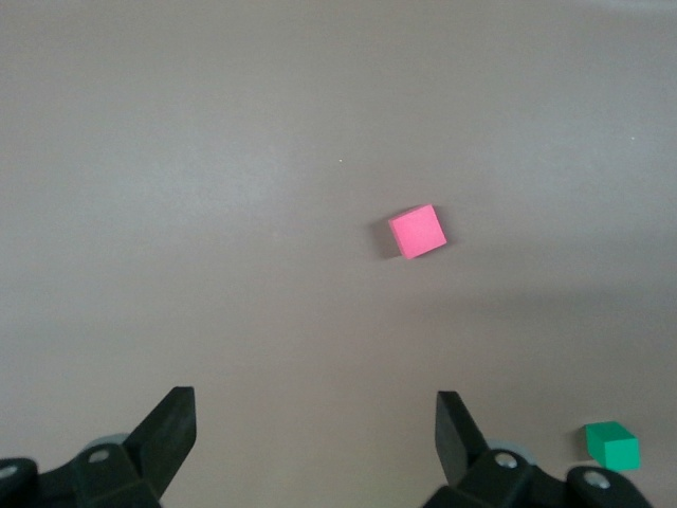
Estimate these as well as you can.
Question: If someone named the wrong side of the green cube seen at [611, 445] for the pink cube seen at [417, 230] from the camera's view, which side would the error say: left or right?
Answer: Right.

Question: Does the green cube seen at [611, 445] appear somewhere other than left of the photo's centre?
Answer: Yes.

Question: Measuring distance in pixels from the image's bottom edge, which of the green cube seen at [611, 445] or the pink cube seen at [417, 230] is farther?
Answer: The pink cube.

